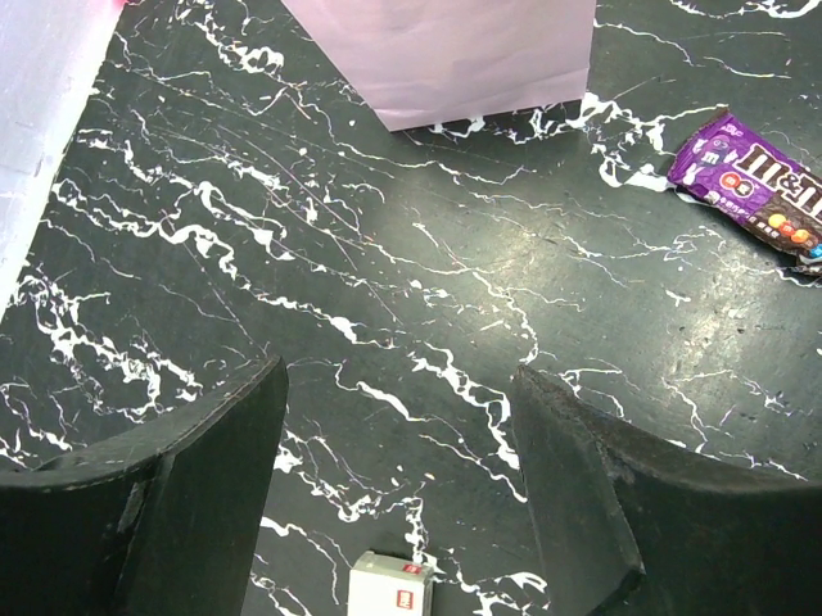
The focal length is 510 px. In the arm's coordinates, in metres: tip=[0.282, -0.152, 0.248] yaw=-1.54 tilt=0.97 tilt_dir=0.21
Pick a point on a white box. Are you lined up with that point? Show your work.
White box: pixel (392, 590)
Where the gripper would land if lowered vertically: (482, 360)
Gap right in the image ≈ -0.061 m
Gap up in the image ≈ -0.162 m
Image right, in the arm's axes = (cos(yaw), sin(yaw)) = (cos(-1.54), sin(-1.54)) = (0.031, -1.000)
Image up, in the arm's axes = (-sin(yaw), cos(yaw)) = (1.000, 0.031)
Move = gap right · image right + gap up · image up = -0.061 · (0.031, -1.000) + (-0.162) · (1.000, 0.031) = (-0.164, 0.056) m
New position = tip + move = (0.282, -0.152) + (-0.164, 0.056) = (0.118, -0.096) m
Distance to move = √((-0.164)² + 0.056²) = 0.173 m
Lined up (within 0.02 m)? 0.173 ≥ 0.02, so no
